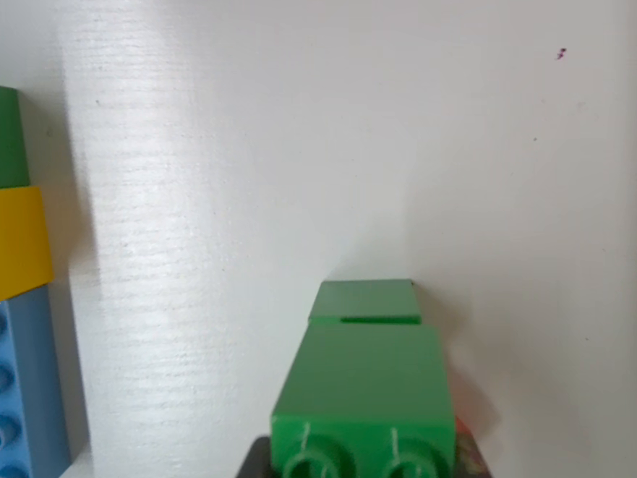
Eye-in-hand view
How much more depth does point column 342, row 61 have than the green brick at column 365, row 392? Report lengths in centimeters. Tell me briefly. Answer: by 7 centimeters
